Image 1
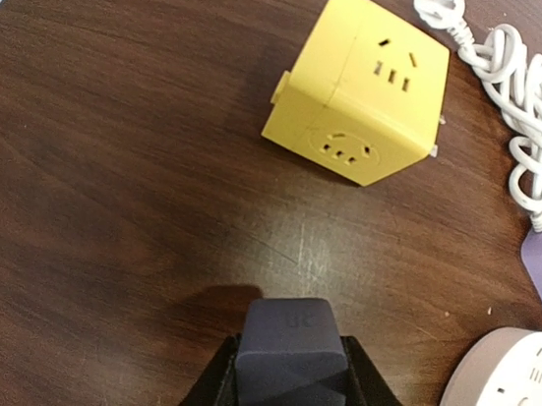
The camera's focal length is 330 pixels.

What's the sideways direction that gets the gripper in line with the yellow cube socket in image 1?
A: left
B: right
B: right
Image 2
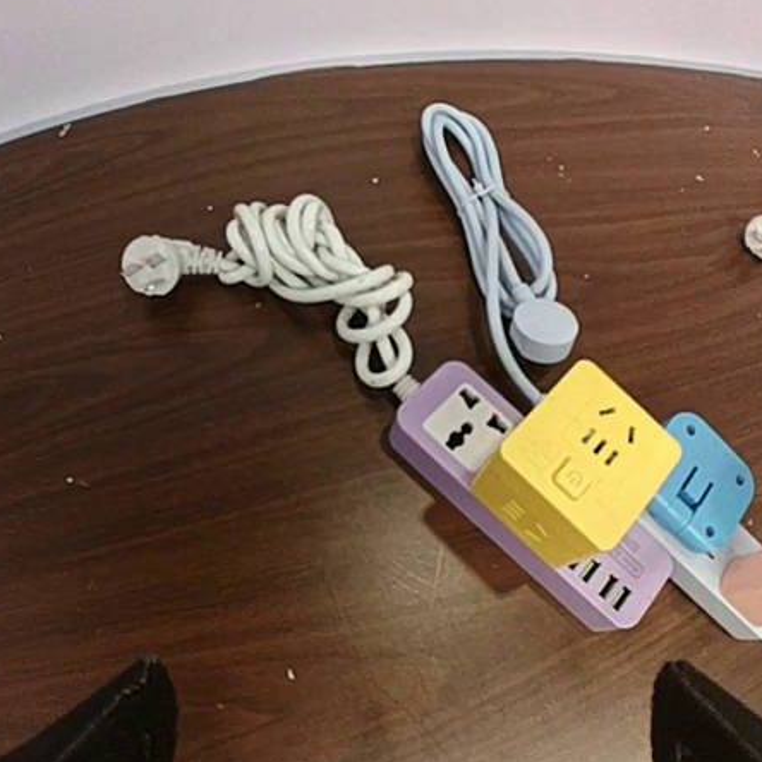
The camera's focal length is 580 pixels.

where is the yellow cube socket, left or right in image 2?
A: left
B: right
B: right
